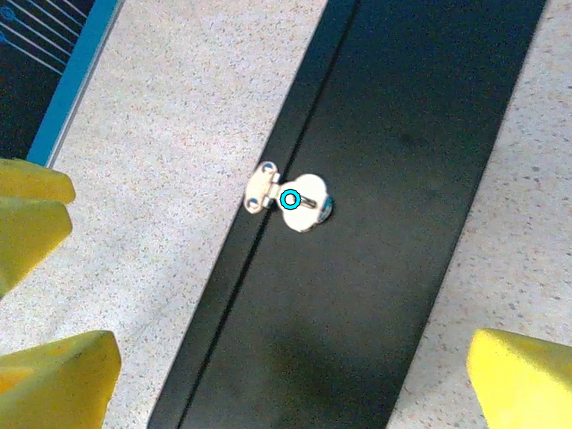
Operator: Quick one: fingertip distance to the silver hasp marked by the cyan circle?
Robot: 2.6 in
